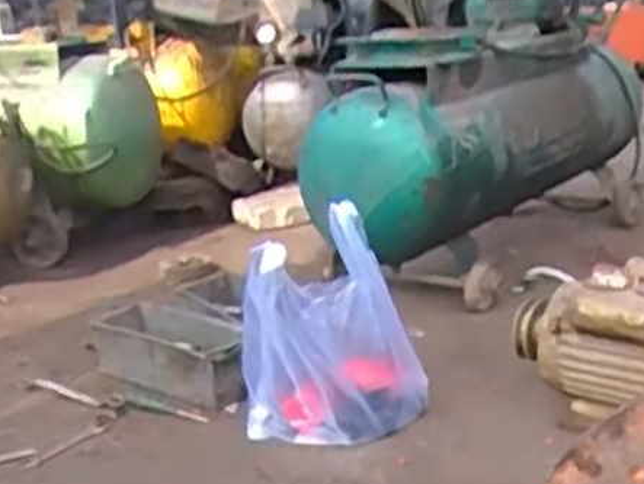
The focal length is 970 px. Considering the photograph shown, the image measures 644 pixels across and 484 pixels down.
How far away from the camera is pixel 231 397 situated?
1.438m

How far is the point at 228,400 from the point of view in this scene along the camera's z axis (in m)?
1.437

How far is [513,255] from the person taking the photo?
6.545 feet

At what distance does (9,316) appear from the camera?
2012 millimetres

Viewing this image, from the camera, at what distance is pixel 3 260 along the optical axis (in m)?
2.262

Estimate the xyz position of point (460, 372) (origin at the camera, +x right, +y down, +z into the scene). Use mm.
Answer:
(219, 208, 1541)

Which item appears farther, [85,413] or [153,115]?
[153,115]

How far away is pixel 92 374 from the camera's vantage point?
5.395 ft

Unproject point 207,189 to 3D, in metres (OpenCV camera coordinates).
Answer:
(-0.286, -0.130, 2.402)

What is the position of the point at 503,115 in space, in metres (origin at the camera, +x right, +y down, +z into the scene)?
(0.312, -0.217, 1.685)

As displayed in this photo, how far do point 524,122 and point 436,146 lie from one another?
286 millimetres

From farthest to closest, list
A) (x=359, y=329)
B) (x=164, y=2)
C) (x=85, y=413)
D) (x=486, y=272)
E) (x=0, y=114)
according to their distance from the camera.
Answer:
(x=164, y=2) → (x=0, y=114) → (x=486, y=272) → (x=85, y=413) → (x=359, y=329)

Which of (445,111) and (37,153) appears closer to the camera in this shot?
(445,111)

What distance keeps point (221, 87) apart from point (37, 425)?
1.240 metres

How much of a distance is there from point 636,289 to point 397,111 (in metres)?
0.496

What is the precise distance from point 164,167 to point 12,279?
0.461m

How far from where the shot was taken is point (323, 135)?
162.5cm

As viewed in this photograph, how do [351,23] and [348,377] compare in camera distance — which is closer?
[348,377]

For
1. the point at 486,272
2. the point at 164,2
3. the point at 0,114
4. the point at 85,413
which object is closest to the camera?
the point at 85,413

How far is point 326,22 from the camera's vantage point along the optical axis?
2.300 meters

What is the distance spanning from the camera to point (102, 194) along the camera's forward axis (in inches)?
90.48

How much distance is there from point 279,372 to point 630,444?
75.7cm
